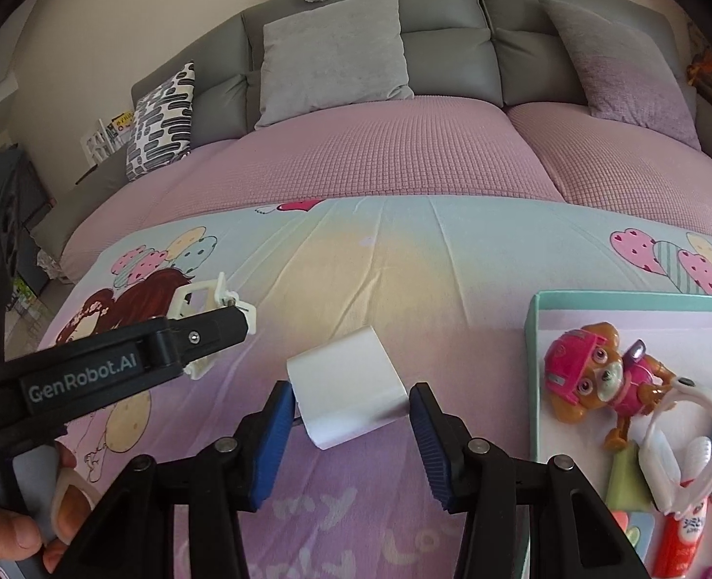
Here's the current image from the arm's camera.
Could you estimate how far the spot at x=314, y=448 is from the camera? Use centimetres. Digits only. 13.6
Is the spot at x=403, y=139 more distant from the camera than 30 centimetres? yep
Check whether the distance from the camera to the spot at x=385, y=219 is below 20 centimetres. nope
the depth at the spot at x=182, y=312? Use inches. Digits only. 5.9
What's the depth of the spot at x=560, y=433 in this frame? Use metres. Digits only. 0.105
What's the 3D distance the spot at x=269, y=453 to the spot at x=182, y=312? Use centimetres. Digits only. 10.9
